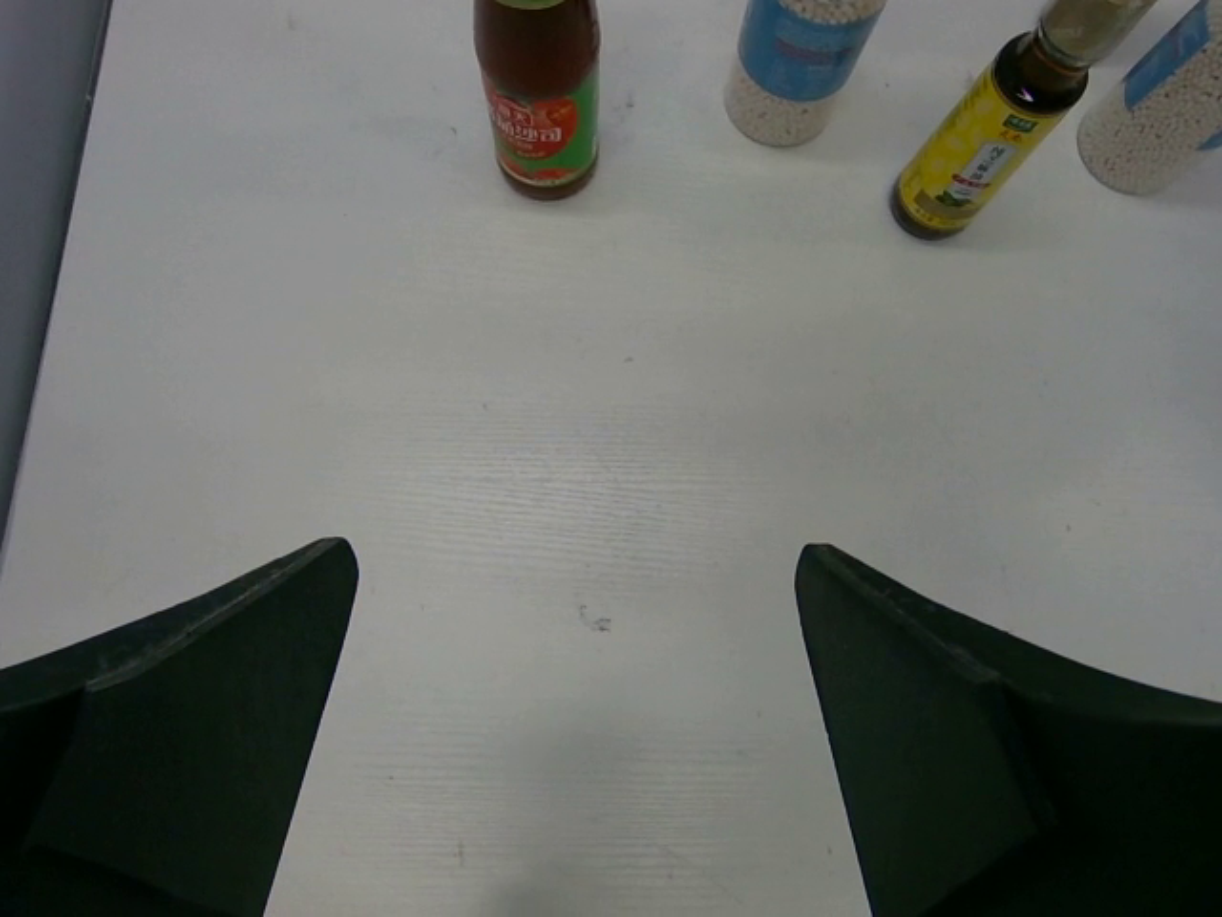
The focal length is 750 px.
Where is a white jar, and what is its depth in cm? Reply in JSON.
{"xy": [799, 46], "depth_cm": 32.1}
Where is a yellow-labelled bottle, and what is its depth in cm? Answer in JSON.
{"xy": [1024, 94], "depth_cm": 28.3}
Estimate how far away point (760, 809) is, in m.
0.332
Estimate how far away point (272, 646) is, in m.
0.112
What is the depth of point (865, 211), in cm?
38.6
